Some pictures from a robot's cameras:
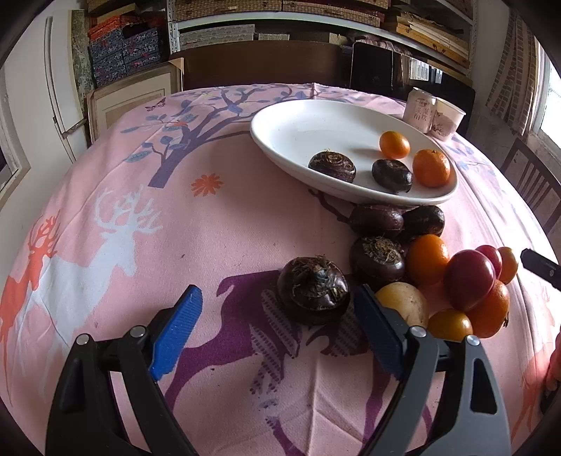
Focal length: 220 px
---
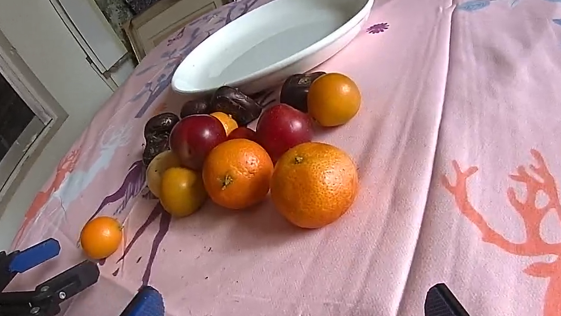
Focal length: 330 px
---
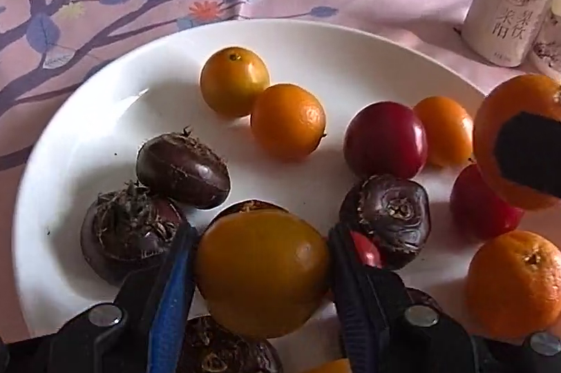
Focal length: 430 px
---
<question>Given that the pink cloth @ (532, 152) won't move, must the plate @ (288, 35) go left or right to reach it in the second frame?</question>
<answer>right</answer>
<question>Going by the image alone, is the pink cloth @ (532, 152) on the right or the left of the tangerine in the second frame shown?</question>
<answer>right</answer>
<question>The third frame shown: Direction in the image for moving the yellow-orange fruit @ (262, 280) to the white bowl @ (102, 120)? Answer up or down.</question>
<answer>up</answer>
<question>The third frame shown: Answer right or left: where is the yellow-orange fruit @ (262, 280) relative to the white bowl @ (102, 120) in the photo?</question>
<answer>right</answer>
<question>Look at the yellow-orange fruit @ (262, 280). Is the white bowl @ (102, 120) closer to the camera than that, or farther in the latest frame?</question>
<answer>farther</answer>
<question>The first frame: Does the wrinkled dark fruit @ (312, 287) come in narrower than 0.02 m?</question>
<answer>no</answer>
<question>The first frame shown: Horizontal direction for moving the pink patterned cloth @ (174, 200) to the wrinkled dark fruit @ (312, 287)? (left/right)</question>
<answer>right</answer>
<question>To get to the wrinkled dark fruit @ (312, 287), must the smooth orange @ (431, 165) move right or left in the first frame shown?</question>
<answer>left</answer>
